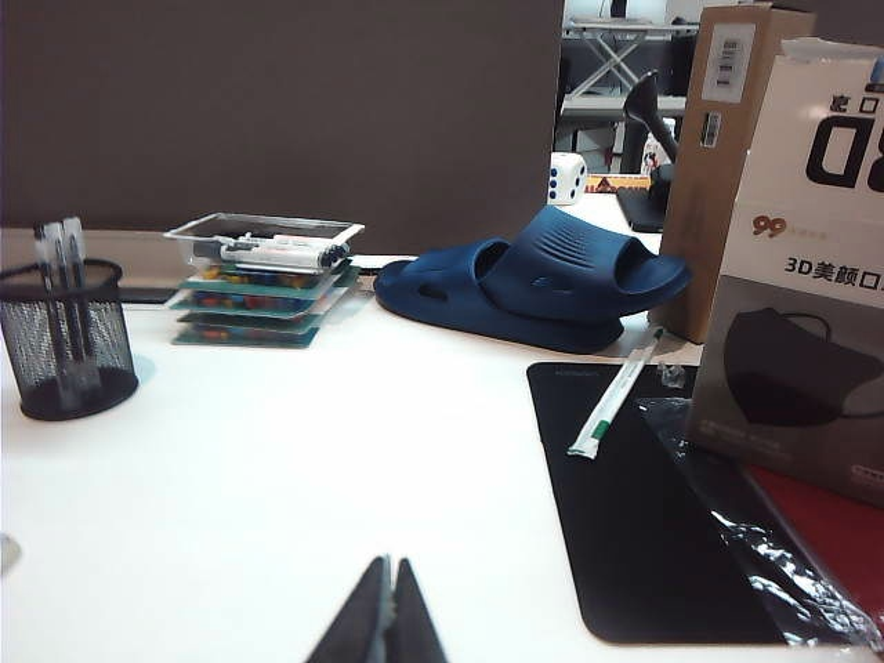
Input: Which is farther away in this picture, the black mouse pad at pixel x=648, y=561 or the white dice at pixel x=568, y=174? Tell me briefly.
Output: the white dice
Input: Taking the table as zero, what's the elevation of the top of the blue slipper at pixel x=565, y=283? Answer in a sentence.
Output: It reaches 10.4 cm.
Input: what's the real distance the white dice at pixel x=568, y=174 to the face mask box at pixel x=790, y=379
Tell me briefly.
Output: About 82.3 cm apart.
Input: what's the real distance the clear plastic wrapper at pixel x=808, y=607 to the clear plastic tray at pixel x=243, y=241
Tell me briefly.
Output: Just about 56.6 cm.
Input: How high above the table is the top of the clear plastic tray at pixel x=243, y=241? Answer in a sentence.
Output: It reaches 8.3 cm.
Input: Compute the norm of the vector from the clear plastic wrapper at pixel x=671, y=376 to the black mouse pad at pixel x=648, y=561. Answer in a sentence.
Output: I'd say 22.2 cm.
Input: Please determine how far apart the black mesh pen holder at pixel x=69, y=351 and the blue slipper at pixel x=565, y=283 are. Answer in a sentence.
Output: My estimate is 39.7 cm.
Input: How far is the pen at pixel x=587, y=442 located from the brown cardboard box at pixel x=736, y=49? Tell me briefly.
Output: Estimated: 35.1 cm.
